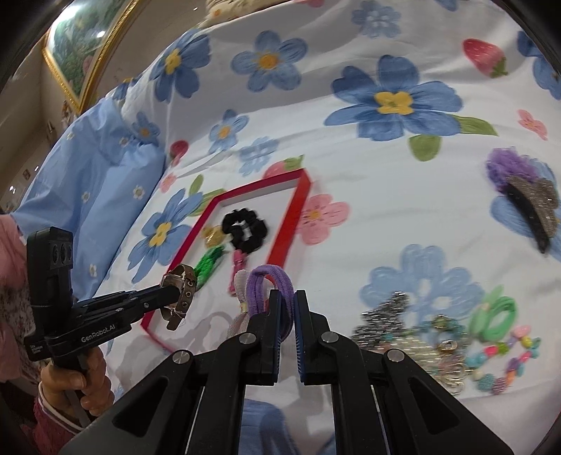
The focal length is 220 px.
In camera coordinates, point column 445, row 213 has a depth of 18 centimeters.
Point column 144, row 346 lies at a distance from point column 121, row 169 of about 72 centimeters.
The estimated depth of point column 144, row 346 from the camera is 23 centimeters.
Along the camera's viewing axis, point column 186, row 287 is 19 centimeters out.
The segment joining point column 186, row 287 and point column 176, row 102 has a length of 61 centimeters.
